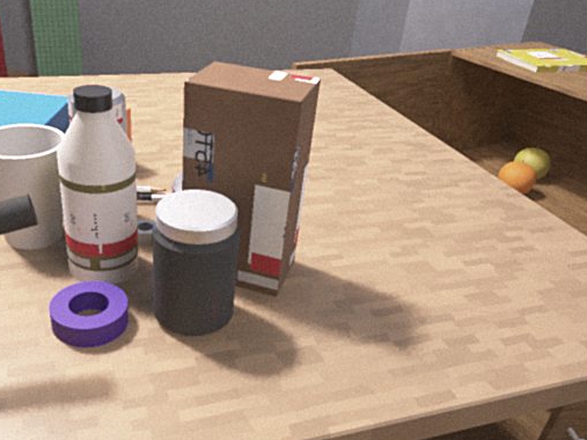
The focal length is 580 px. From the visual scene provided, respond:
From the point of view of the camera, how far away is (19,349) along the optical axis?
1.377 ft

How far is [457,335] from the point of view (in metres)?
0.504

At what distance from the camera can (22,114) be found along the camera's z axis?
61.9 cm

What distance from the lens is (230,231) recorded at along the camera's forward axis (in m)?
0.426

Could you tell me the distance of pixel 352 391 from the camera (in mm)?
430

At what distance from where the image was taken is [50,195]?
0.515 meters

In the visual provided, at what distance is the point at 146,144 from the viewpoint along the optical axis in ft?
2.548

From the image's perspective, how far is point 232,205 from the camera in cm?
44.1

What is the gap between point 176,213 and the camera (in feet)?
1.379
